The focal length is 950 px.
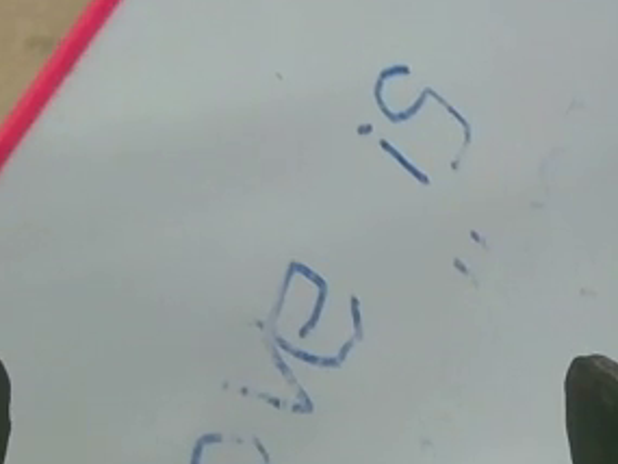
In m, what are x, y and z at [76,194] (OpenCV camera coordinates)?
(-0.062, -0.010, 0.252)

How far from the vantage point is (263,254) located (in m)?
0.291

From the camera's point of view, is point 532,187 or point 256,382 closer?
point 256,382

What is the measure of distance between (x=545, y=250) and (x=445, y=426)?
8.4 centimetres

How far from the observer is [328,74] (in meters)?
0.305

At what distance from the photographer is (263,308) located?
0.291m

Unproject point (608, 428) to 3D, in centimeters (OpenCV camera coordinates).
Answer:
(4.1, 2.7, 12.9)

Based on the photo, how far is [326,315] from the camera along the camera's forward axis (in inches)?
12.12

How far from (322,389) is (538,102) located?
147 mm

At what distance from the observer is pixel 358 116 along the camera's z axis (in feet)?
1.028

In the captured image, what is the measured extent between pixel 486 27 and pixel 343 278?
11.1 centimetres

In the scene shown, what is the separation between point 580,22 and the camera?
38.1 cm

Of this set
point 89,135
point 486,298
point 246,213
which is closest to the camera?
point 89,135

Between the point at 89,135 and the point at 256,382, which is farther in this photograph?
the point at 256,382

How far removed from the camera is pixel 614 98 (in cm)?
39.7

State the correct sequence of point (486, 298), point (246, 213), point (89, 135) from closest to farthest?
point (89, 135), point (246, 213), point (486, 298)

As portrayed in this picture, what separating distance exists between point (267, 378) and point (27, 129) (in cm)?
10.6

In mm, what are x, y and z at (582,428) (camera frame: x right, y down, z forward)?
(41, 30, 142)

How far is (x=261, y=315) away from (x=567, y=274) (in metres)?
0.155

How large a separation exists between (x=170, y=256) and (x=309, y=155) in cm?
5.9

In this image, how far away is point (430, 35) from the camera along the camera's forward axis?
33.2cm

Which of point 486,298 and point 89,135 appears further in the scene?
point 486,298

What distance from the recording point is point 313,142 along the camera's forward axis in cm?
30.2
